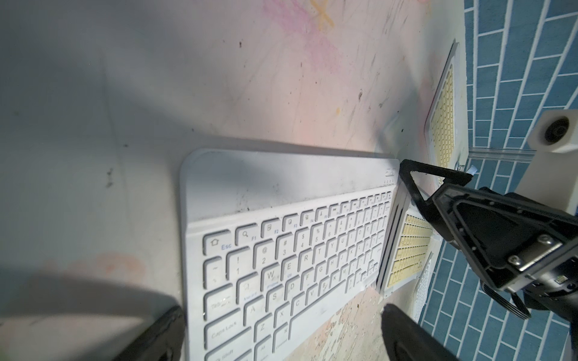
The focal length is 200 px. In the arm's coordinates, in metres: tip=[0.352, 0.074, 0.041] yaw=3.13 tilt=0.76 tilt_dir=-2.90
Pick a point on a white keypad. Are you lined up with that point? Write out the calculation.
White keypad: pixel (282, 250)
Spot straight below the gripper: (248, 275)
Offset right in the picture ≈ 0.027 m
Offset up in the picture ≈ 0.003 m
Picture right, in the arm's axes = (cos(yaw), sin(yaw)) = (cos(3.13), sin(3.13)) = (-1.000, 0.012)
Picture up, in the arm's axes = (-sin(yaw), cos(yaw)) = (-0.012, -1.000)
Move = offset right × picture right + offset up × picture up = 0.027 × (-1.000, 0.012) + 0.003 × (-0.012, -1.000) = (-0.027, -0.003) m
New position = tip + move = (0.352, 0.074) + (-0.027, -0.003) = (0.325, 0.071) m
Length of the move = √((-0.027)² + (-0.003)²) = 0.027 m
Lined up (within 0.02 m)? 0.027 ≥ 0.02, so no
